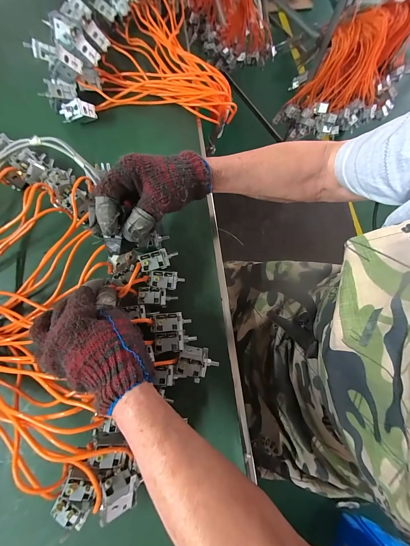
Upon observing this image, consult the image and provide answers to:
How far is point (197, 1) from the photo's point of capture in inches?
46.10

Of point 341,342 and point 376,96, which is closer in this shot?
point 341,342

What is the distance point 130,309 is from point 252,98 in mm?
1770

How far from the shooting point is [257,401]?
378mm

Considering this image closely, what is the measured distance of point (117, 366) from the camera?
22.8 cm

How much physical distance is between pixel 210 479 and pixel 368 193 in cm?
33.5

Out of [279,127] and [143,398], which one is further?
[279,127]

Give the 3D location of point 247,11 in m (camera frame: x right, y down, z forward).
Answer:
(0.178, -1.093, 0.974)

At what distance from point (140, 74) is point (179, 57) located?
85 millimetres

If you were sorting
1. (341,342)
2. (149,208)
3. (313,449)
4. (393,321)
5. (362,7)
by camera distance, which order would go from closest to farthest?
(393,321) → (341,342) → (149,208) → (313,449) → (362,7)

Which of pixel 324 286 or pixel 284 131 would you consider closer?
pixel 324 286

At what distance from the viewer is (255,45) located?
103.3 centimetres

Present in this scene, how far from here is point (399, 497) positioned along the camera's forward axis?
6.78 inches

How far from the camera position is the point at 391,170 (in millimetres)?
236

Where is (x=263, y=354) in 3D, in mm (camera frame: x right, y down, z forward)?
(103, 142, 407)

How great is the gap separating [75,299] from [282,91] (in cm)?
186.4

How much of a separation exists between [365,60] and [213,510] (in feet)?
4.25

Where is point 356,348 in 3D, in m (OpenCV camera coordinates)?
(0.131, 0.066, 0.202)

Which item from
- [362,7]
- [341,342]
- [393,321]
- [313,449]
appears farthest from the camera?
[362,7]

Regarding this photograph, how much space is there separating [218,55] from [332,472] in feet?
4.78

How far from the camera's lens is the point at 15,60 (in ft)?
1.71

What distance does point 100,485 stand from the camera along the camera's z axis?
26.0 cm

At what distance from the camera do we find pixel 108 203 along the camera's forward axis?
10.33 inches
